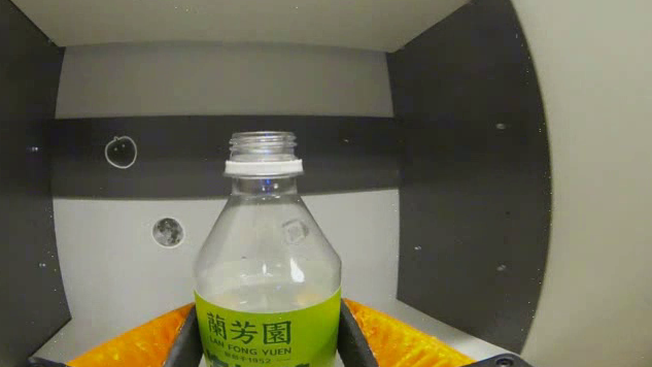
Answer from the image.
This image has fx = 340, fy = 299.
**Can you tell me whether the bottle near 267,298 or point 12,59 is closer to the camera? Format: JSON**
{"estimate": "bottle near 267,298"}

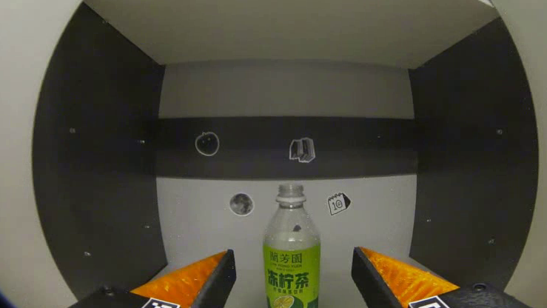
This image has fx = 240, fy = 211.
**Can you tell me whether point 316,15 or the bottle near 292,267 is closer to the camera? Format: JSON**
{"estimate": "bottle near 292,267"}

